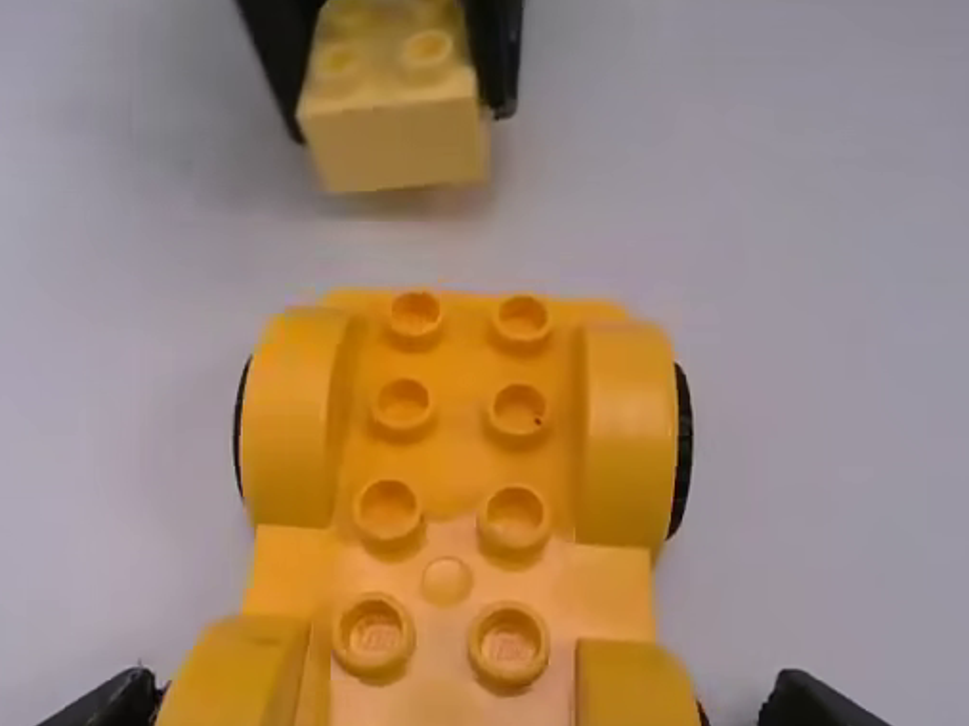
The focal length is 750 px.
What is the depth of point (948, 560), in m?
0.115
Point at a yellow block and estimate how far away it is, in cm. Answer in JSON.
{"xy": [392, 115], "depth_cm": 12.8}
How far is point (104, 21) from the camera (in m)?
0.196
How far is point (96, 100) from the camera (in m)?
0.178
